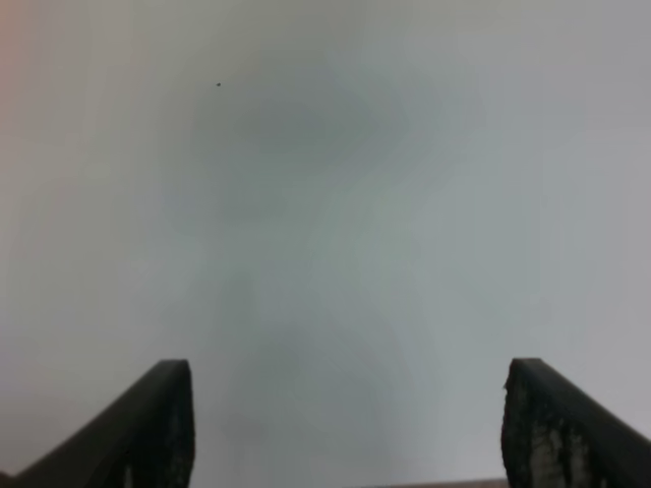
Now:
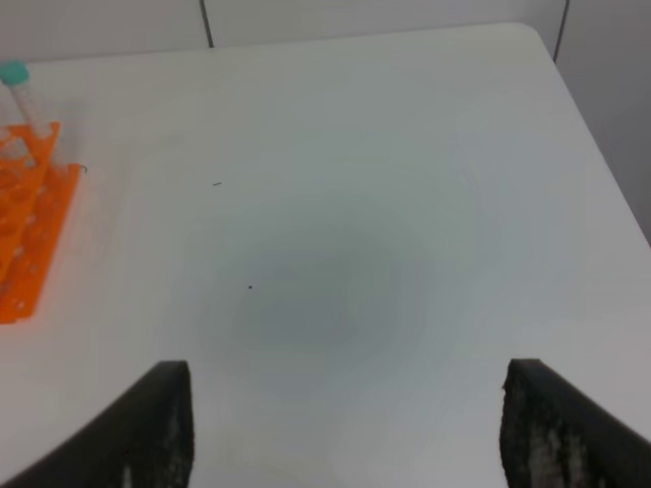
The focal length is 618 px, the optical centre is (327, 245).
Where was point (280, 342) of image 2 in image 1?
[261, 157]
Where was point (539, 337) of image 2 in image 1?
[559, 155]
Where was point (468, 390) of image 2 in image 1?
[472, 216]
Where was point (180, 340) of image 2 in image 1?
[145, 151]
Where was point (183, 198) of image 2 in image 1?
out of view
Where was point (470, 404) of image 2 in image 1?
[473, 231]
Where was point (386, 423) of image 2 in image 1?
[379, 251]
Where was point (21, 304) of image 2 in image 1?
out of view
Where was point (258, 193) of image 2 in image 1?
out of view
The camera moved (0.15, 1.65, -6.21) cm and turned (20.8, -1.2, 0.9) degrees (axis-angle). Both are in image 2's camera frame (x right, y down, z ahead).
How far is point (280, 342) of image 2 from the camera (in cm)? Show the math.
Match in image 1: (261, 157)
Lens distortion: small
Corrected for the turn = (261, 157) rotated by (-20.8, 1.2, -0.9) degrees = (274, 385)
Shift in y = 385 - 342 = 43 px
Pixels from centre = 385 - 245 = 140 px
Depth = (focal length * move down - pixels from centre * move ahead) / shift = (618 * 1.65 - 140 * (-6.21)) / 43 = (1019.7 - (-869.4)) / 43 = 1889.1 / 43 = 43.9 cm
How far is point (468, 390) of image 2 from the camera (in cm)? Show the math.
Match in image 1: (472, 216)
Lens distortion: small
Corrected for the turn = (472, 216) rotated by (-20.8, 1.2, -0.9) degrees = (495, 445)
Shift in y = 445 - 390 = 55 px
Pixels from centre = 445 - 245 = 200 px
Depth = (focal length * move down - pixels from centre * move ahead) / shift = (618 * 1.65 - 200 * (-6.21)) / 55 = (1019.7 - (-1242)) / 55 = 2261.7 / 55 = 41.1 cm
